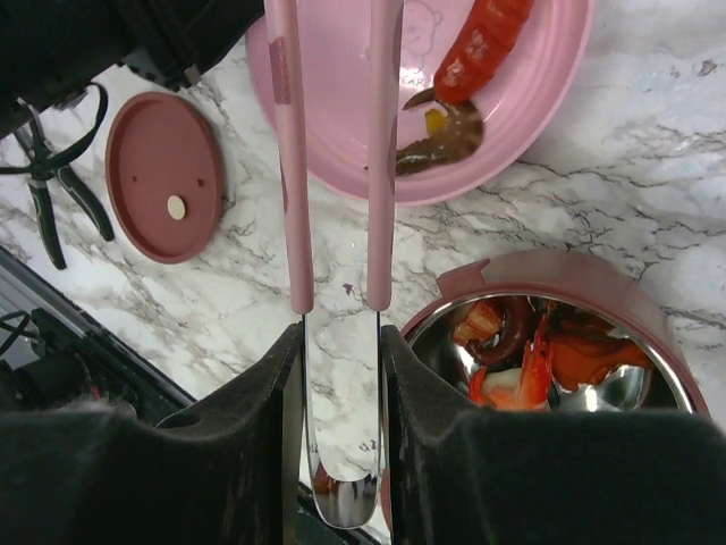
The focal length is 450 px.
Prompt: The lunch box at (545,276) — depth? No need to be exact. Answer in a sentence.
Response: The estimated depth of the lunch box at (545,276) from the camera is 0.20 meters.

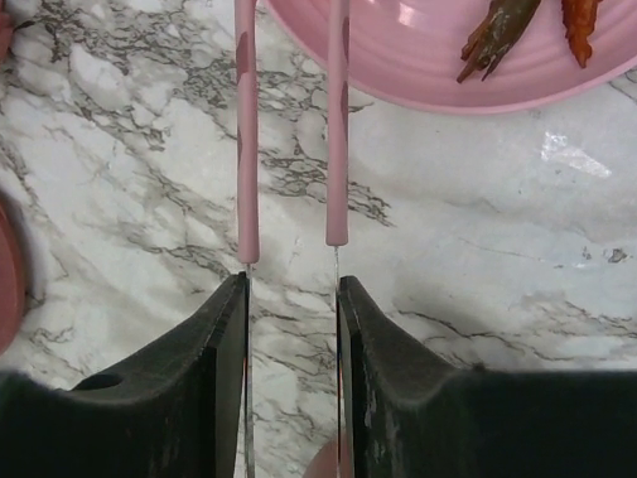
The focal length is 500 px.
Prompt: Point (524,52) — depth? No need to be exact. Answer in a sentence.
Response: The estimated depth of point (524,52) from the camera is 0.20 meters.

